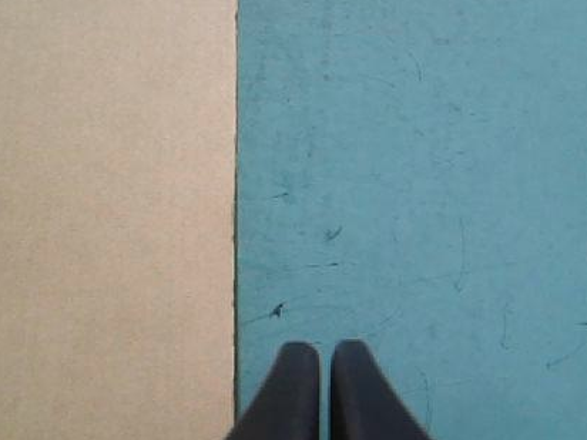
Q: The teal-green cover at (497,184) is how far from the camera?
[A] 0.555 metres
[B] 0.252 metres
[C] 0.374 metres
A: B
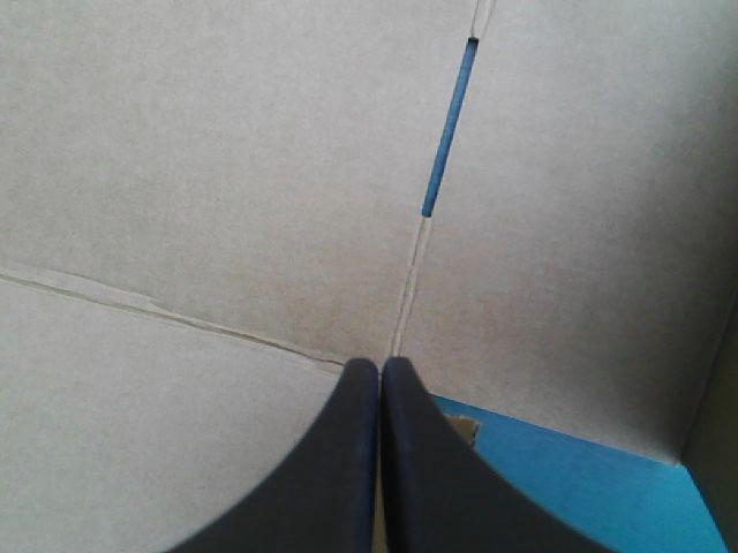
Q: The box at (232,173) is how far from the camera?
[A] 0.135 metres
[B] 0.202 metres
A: B
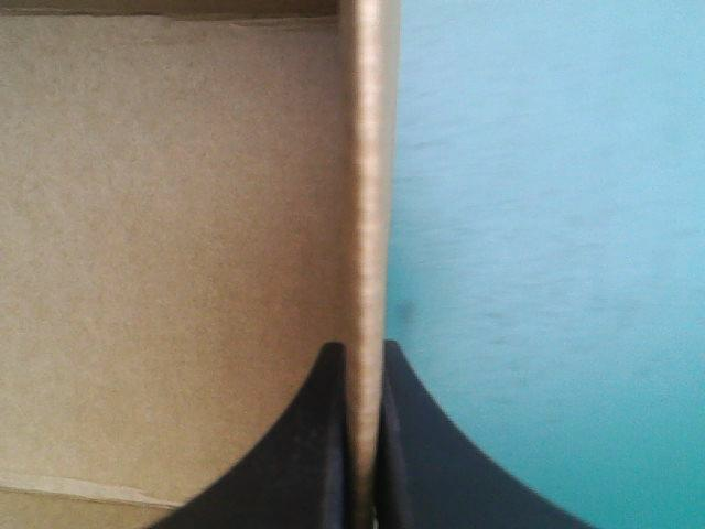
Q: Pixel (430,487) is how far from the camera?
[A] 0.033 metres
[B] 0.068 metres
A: B
